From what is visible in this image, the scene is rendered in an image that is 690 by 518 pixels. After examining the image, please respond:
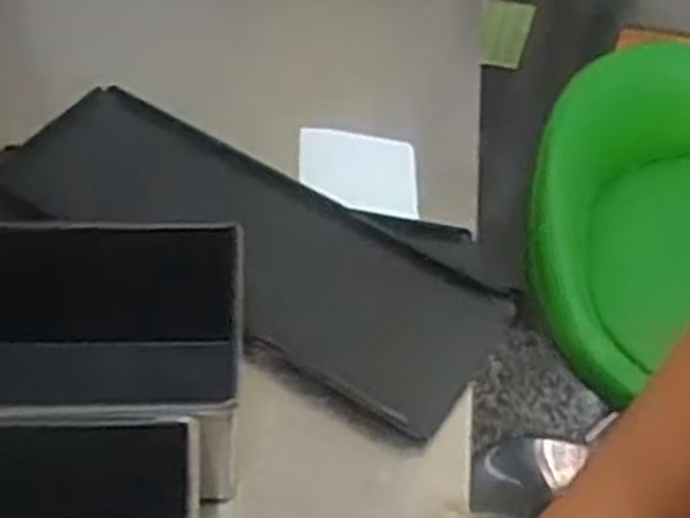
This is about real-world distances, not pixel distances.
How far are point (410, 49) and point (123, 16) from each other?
0.384 metres

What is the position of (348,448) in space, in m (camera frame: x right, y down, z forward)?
(0.002, 0.124, 0.648)

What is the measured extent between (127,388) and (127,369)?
0.044 ft

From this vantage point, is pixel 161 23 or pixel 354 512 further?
pixel 161 23

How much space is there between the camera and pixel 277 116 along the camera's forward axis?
1.307 metres

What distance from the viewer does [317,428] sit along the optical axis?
653mm

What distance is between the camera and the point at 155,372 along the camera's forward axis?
685 millimetres

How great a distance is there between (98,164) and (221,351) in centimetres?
19.3

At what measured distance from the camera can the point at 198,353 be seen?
0.688 metres

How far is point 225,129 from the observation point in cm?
129.6

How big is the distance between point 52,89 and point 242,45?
23.5 cm

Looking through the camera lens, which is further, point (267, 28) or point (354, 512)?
point (267, 28)

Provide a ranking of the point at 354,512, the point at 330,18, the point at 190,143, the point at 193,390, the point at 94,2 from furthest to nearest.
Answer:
the point at 330,18 → the point at 94,2 → the point at 190,143 → the point at 193,390 → the point at 354,512

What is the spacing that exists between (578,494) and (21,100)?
92.2 cm

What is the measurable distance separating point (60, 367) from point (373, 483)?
0.229 meters

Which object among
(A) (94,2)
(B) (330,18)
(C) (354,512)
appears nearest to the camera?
(C) (354,512)

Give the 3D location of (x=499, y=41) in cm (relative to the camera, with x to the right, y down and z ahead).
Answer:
(18.9, -26.7, 121.7)

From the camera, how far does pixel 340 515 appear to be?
24.37 inches

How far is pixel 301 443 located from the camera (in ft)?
2.116

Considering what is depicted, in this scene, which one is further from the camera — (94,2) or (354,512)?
(94,2)

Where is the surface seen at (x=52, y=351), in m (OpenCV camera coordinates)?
(-0.203, 0.064, 0.677)

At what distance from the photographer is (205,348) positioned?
689 mm

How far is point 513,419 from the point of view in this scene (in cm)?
161.8
